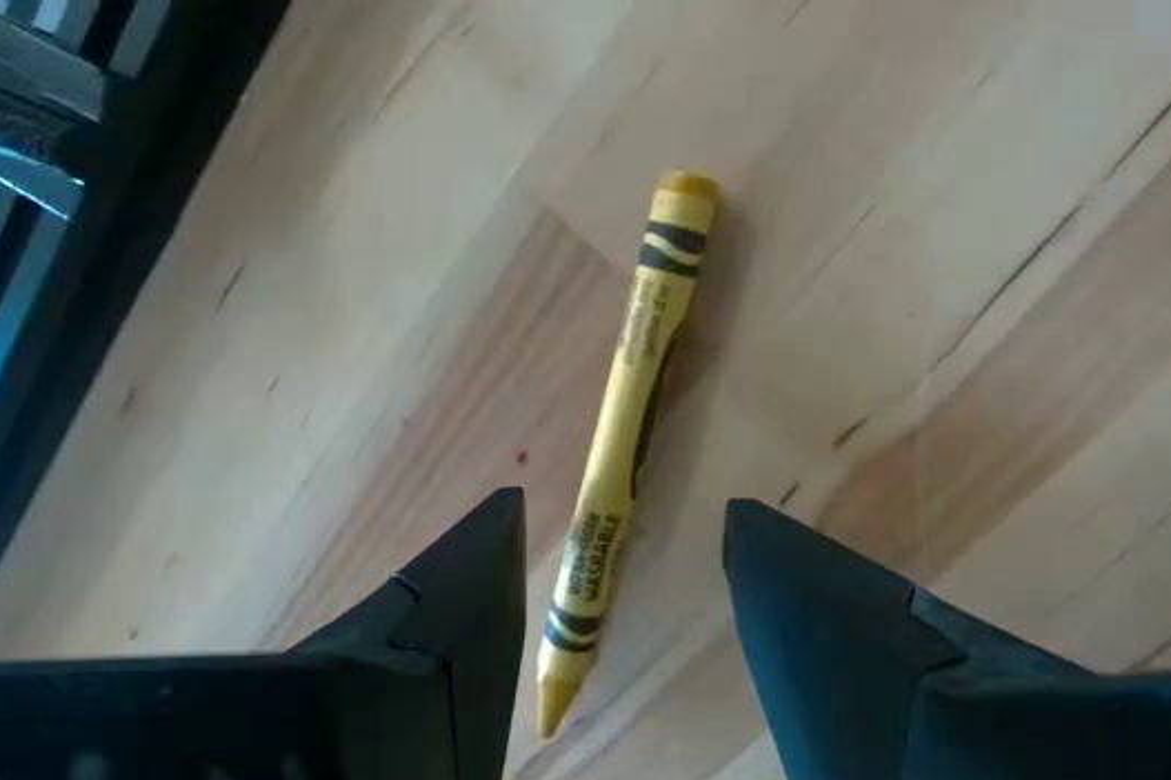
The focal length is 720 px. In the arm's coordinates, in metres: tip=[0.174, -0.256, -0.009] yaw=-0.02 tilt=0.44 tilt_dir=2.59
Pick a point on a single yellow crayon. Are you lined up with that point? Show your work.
Single yellow crayon: pixel (618, 423)
Spot straight below the gripper: (652, 517)
Gap right in the picture ≈ -0.003 m
Gap up in the picture ≈ 0.015 m
Picture right, in the arm's axes = (cos(yaw), sin(yaw)) = (cos(-0.02), sin(-0.02)) = (1.000, -0.020)
Picture up, in the arm's axes = (-sin(yaw), cos(yaw)) = (0.020, 1.000)
Move = gap right * picture right + gap up * picture up = -0.003 * (1.000, -0.020) + 0.015 * (0.020, 1.000) = (-0.003, 0.015) m
Goal = tip + move = (0.174, -0.256) + (-0.003, 0.015) = (0.171, -0.241) m
Distance to move = sqrt((-0.003)^2 + 0.015^2) = 0.015 m
Lined up (within 0.02 m)? 0.015 < 0.02, so yes
